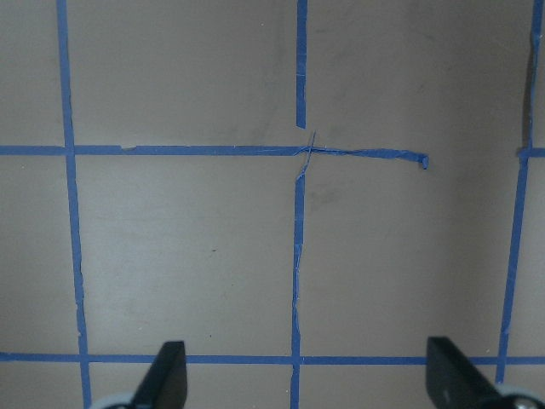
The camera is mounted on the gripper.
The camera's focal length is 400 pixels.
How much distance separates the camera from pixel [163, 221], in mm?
Roughly 432 mm.
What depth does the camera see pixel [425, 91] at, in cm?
Roughly 40.9 cm.
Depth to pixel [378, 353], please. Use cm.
Roughly 45.7 cm.
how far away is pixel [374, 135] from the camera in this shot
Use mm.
Roughly 417 mm.
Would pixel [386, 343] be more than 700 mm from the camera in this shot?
No.
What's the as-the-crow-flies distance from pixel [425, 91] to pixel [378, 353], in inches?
Roughly 11.6 in.
